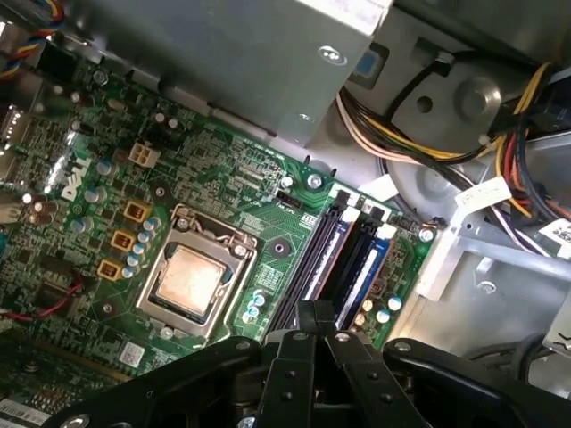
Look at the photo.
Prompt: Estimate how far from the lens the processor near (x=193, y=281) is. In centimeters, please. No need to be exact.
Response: ~20 cm

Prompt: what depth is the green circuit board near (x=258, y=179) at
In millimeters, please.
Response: ~201 mm

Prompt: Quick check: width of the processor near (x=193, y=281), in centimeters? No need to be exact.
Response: ~3 cm

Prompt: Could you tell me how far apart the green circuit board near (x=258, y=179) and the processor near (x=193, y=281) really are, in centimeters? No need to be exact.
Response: ~7 cm

